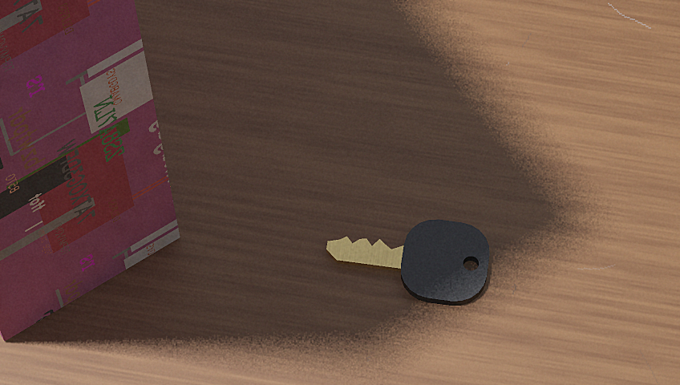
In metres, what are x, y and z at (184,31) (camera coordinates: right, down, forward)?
(-0.041, -0.043, 0.603)

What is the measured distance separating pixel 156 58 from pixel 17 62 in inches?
5.56

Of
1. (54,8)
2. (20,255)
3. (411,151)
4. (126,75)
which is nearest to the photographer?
(54,8)

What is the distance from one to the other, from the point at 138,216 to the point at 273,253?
4.1cm

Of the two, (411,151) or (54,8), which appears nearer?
(54,8)

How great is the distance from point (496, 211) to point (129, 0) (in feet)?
0.484

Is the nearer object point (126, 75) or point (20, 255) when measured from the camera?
point (126, 75)

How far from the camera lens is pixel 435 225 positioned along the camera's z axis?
1.885 ft

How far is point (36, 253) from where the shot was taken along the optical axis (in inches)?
21.10

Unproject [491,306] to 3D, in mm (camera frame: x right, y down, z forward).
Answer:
(38, 29, 568)

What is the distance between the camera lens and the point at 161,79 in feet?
1.959

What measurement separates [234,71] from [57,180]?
97 millimetres

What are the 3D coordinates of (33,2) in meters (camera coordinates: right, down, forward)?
(-0.061, -0.038, 0.445)

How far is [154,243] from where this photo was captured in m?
0.570

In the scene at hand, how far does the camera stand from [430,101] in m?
0.593

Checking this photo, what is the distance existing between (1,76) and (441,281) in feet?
0.493

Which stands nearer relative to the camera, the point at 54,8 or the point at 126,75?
the point at 54,8

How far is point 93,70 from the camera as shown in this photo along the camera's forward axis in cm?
48.1

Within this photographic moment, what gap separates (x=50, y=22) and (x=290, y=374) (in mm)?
141

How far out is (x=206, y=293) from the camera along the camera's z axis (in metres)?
0.571

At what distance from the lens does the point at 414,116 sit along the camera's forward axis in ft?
1.940

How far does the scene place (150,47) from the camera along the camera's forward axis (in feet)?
1.973

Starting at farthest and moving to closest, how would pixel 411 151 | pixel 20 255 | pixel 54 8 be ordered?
pixel 411 151 > pixel 20 255 > pixel 54 8
